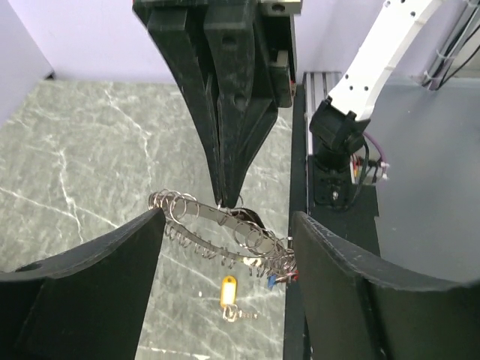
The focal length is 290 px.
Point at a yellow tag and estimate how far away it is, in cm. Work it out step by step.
Position in the image: (229, 284)
Edge pixels: (227, 304), (229, 276)
Size in pixels = √((229 - 227)² + (304 - 276)²) = 28 px
Physical size ≈ 4.2 cm
Distance = focal length × physical size / size in pixels = 290 × 4.2 / 28 = 43.5 cm
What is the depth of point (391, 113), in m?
0.659
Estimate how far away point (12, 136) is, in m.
0.691
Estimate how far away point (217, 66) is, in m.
0.143
